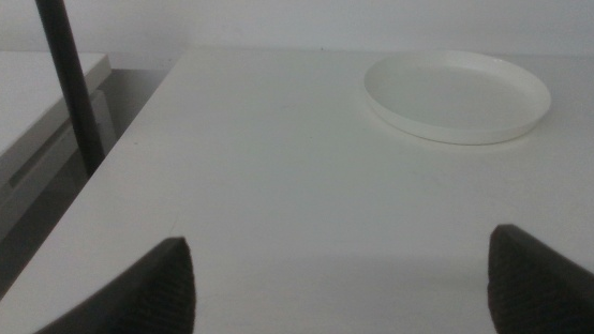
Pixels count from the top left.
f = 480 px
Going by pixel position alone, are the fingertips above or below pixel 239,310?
above
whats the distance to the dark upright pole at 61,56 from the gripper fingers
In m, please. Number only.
0.358
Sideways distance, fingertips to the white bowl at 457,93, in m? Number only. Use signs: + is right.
0.133
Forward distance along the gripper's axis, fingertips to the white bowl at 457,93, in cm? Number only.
40.1
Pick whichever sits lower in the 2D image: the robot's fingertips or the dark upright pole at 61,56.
the robot's fingertips
